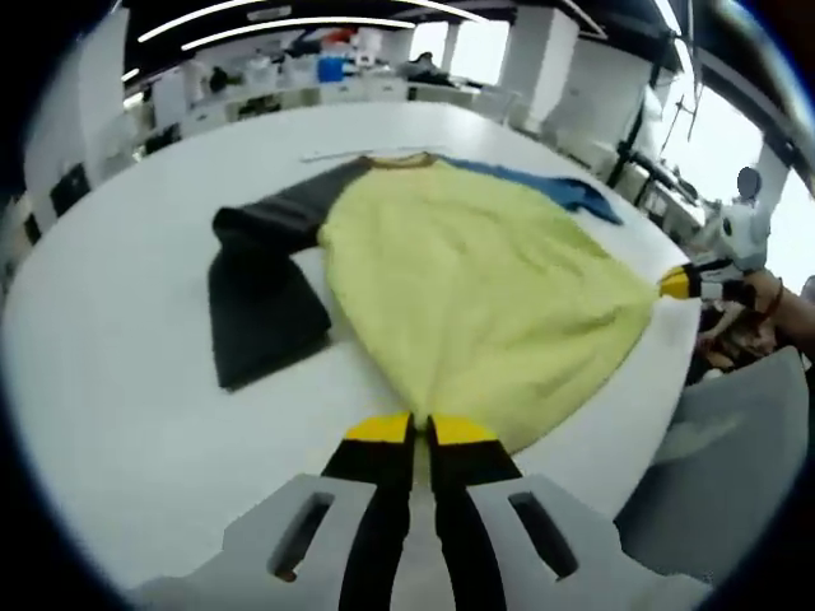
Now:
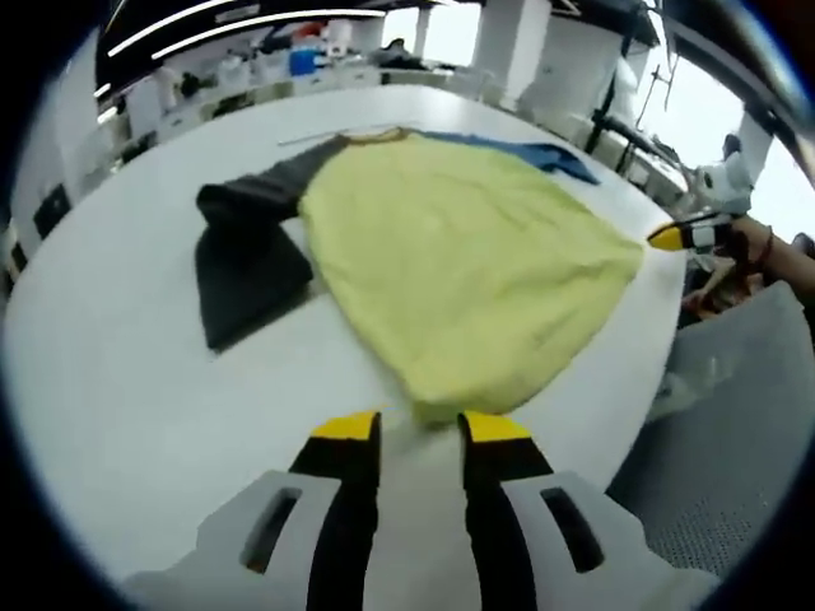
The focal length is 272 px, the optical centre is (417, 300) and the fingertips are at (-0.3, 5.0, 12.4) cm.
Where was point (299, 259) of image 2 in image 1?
[317, 304]
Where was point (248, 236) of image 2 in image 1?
[265, 265]
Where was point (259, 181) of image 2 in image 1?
[278, 206]
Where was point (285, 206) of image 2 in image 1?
[305, 235]
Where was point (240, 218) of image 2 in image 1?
[256, 245]
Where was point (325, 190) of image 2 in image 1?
[346, 217]
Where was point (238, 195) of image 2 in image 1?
[256, 220]
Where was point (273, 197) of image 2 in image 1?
[291, 225]
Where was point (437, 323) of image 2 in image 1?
[452, 363]
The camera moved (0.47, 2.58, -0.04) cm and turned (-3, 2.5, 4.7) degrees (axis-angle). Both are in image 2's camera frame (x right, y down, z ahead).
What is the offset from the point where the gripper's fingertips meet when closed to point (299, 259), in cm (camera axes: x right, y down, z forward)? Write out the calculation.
Match in image 1: (317, 304)
Lens distortion: too large to triangulate
Depth by eye ~ 18.1 cm
Right of the camera ~ -8.5 cm
Down from the camera ~ -3.0 cm
From the fingertips = (right, down, depth) - fingertips = (-8.5, -3.0, 18.1) - (-0.3, 5.0, 12.4) = (-8.2, -8.0, 5.7) cm
Between the fingers? no
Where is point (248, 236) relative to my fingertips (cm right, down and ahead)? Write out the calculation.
Match in image 1: (265, 265)
Lens distortion: too large to triangulate
Depth by eye ~ 19.2 cm
Right of the camera ~ -14.2 cm
Down from the camera ~ -5.4 cm
From the fingertips = (right, down, depth) - fingertips = (-14.2, -5.4, 19.2) - (-0.3, 5.0, 12.4) = (-13.9, -10.4, 6.8) cm
Between the fingers? no
